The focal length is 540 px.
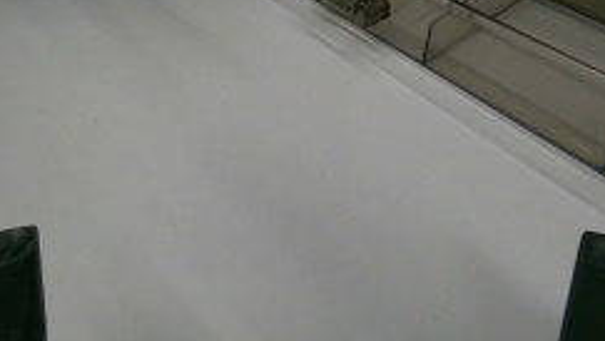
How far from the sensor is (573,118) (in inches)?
6.75

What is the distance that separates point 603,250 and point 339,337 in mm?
75

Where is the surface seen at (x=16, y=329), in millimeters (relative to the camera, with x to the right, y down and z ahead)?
(-41, 23, 73)

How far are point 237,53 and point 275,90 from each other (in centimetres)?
2.8

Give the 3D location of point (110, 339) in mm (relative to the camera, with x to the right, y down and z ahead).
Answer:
(-51, 45, 137)

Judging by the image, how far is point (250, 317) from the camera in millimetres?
142

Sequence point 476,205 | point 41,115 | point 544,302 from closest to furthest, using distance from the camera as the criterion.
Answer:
point 544,302, point 476,205, point 41,115

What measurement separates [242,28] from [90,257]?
11.8cm

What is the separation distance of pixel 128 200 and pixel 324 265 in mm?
66

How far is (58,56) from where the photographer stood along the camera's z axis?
0.219m

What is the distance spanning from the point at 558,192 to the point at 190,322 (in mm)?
115

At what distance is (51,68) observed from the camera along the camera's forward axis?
0.213 m

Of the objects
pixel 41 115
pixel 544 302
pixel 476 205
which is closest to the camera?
pixel 544 302

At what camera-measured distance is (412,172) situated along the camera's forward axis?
175 mm

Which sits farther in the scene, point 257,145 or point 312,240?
point 257,145

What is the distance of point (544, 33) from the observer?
22.1 centimetres

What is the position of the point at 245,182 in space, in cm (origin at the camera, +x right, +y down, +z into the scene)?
(-1.9, 0.4, 17.3)

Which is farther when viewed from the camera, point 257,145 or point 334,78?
point 334,78

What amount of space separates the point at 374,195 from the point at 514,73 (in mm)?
59

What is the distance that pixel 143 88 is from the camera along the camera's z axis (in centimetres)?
20.4

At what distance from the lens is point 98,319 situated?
141 millimetres

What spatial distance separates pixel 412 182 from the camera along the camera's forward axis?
6.78 inches

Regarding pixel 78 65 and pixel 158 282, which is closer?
pixel 158 282
